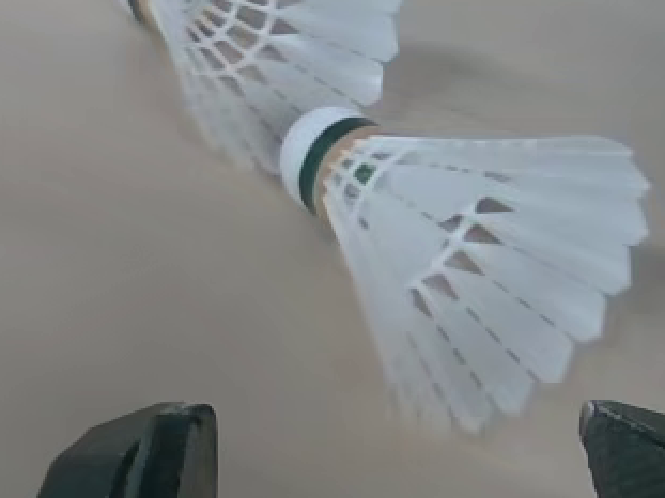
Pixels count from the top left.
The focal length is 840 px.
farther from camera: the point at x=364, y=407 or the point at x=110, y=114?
point at x=110, y=114
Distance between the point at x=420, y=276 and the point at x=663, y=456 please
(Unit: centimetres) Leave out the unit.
9.4
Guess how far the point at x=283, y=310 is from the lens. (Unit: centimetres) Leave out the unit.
17.0
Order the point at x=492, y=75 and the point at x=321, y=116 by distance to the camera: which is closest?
point at x=321, y=116
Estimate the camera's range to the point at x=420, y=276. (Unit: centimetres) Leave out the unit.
17.0
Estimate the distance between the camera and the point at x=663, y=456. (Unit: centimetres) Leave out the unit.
7.9
